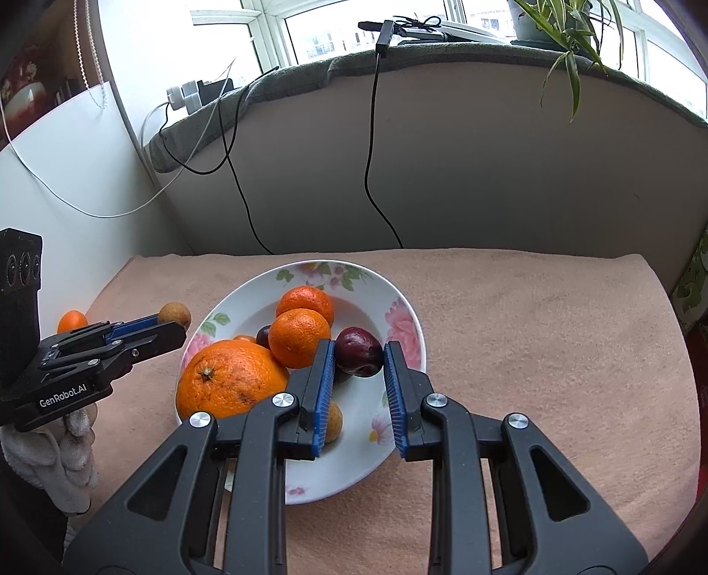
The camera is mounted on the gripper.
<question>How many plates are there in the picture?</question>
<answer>There is one plate.</answer>
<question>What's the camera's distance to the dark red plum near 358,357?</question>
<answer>Around 11.4 centimeters</answer>
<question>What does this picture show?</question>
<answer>Robot grippers are handling fruit at a floral white plate on a pinkish-beige cloth surface, with windows and a hanging plant behind.</answer>
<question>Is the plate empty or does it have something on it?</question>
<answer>The plate has several pieces of fruit on it.</answer>
